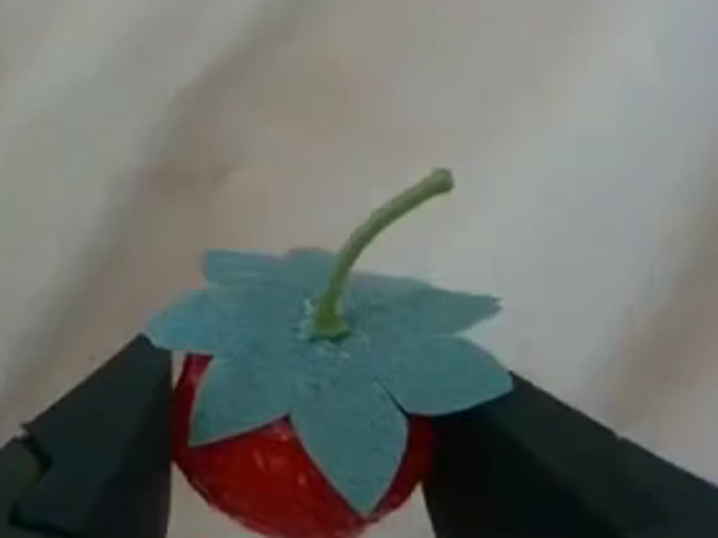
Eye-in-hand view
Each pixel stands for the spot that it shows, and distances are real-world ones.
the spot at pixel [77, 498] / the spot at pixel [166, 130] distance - 10.4 cm.
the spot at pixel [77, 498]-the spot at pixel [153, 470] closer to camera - The spot at pixel [77, 498].
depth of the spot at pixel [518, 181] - 16.9 cm.
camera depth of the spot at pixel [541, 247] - 17.0 cm.
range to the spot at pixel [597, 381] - 17.1 cm.
